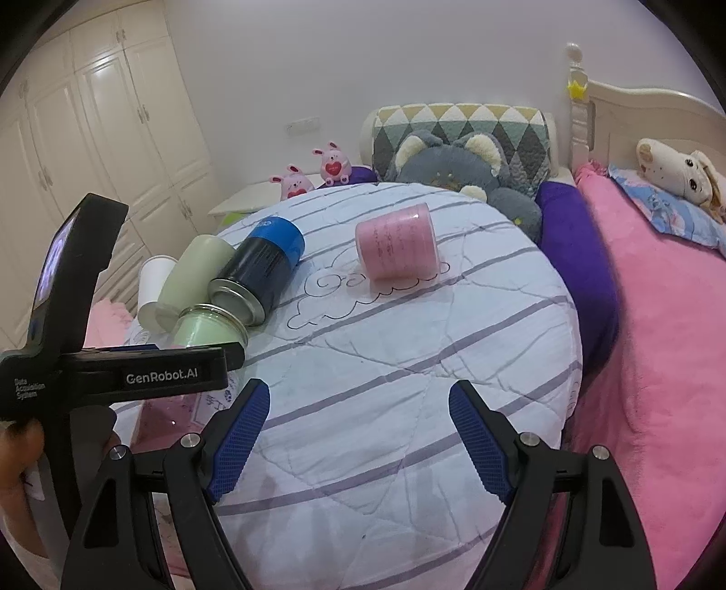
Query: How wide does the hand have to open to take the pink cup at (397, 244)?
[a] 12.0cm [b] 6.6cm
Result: b
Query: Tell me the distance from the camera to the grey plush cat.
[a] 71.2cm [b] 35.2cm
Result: a
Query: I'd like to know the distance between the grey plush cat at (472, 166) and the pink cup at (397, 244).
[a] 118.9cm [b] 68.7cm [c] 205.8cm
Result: b
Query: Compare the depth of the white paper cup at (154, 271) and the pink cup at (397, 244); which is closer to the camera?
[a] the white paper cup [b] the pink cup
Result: b
